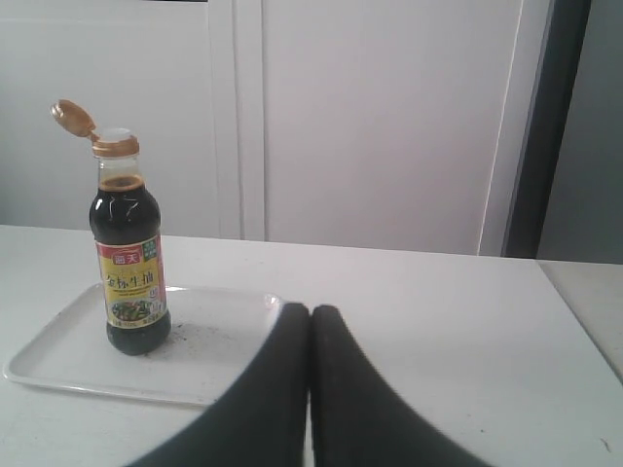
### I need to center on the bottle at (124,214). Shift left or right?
left

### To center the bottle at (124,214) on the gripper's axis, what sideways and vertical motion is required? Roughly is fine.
17 cm to the left, 9 cm down

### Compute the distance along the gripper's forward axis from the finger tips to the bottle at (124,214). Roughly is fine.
33 cm

